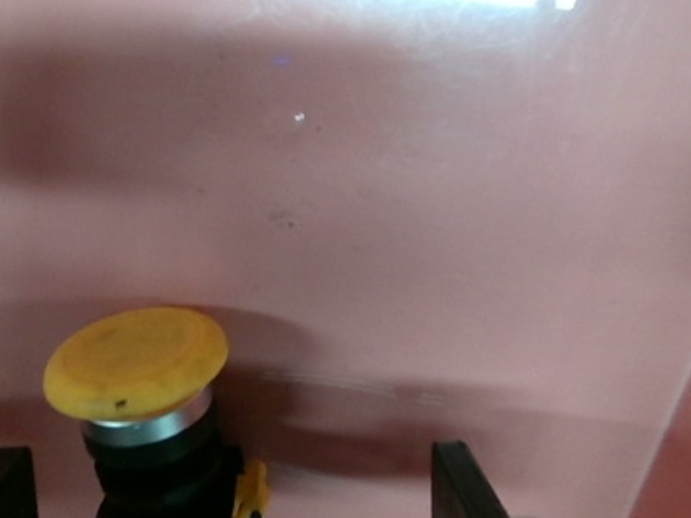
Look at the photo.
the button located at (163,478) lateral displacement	1.5 cm to the left
